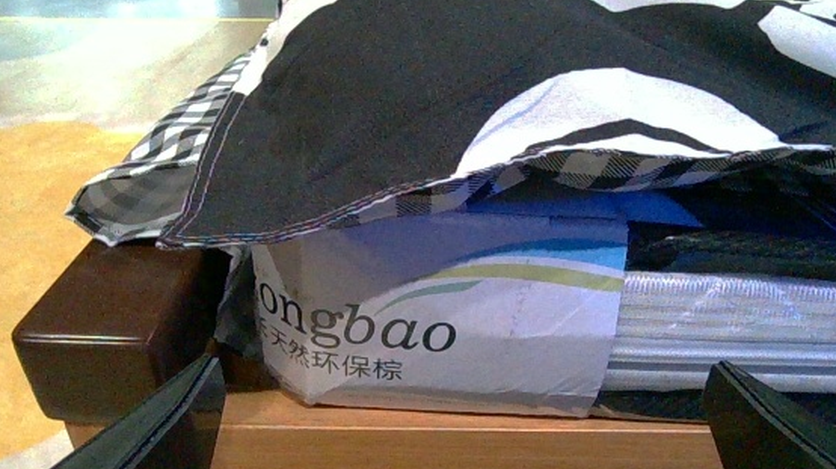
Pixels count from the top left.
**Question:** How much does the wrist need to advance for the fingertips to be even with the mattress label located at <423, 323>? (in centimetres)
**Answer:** About 7.7 cm

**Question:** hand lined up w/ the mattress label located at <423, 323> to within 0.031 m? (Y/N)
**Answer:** N

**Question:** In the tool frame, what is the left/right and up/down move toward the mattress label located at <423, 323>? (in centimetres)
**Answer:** 0.4 cm to the left / 4.4 cm down

